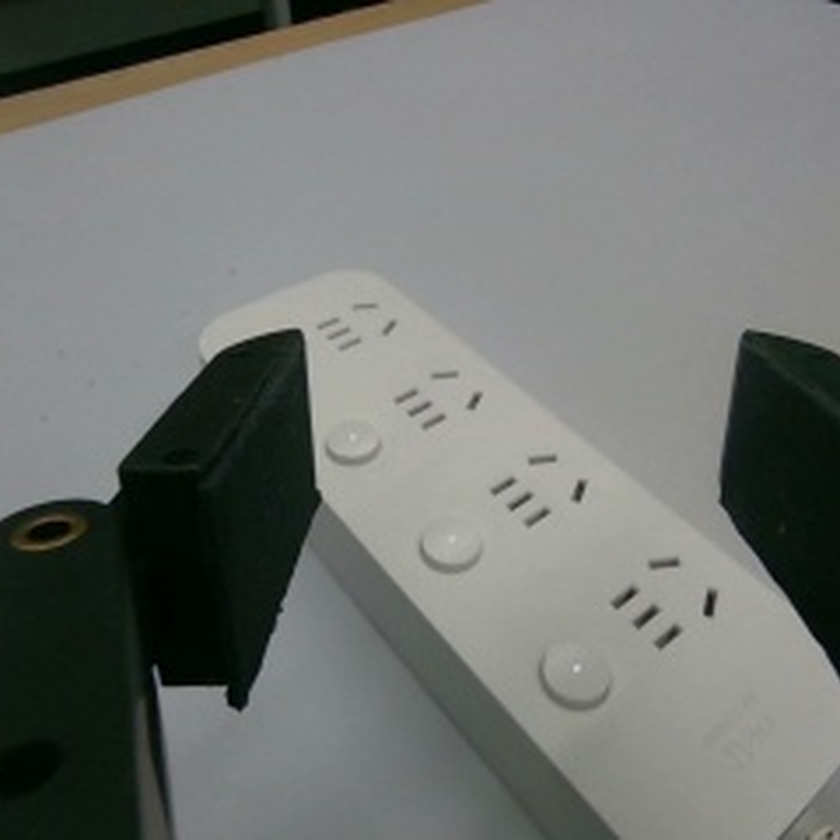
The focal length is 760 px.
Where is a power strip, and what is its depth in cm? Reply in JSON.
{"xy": [624, 673], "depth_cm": 16.1}
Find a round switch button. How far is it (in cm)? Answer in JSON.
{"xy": [575, 666], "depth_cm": 16.0}
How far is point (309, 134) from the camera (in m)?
0.417
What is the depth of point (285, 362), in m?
0.101
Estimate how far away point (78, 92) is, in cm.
49.5
